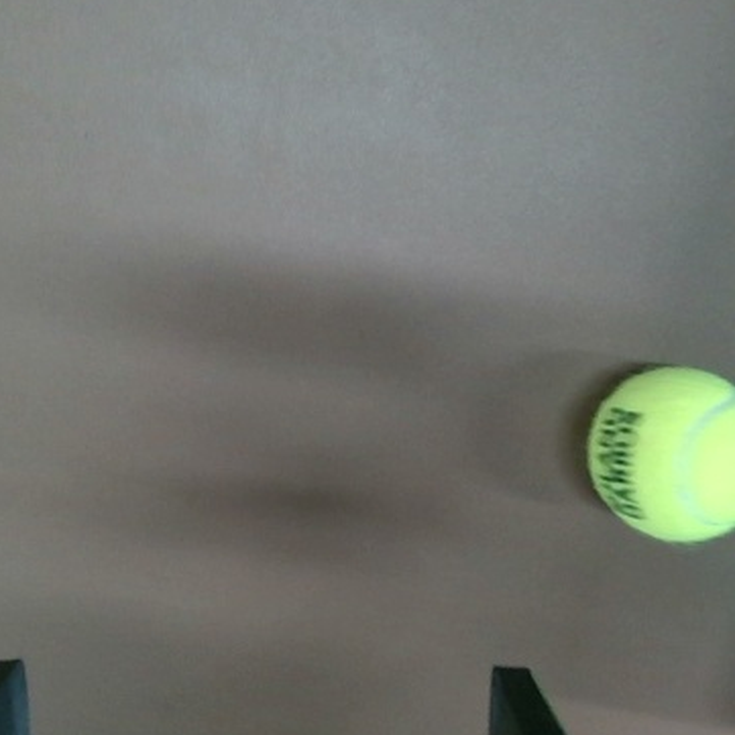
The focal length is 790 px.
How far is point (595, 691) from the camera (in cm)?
37.2
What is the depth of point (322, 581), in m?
0.360
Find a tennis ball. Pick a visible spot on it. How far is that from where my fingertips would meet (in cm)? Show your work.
Where the fingertips would meet: pixel (266, 685), depth ≈ 16.4 cm
Tennis ball: pixel (683, 440), depth ≈ 28.6 cm
Ahead = object depth - fingertip depth = 28.6 - 16.4 = 12.2 cm
Right of the fingertips ≈ 14.4 cm
Down from the fingertips ≈ -4.4 cm
Straight-line distance = √(ahead² + right² + down²) = √(12.2² + 14.4² + (-4.4)²) = 19.4 cm
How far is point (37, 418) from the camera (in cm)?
34.2
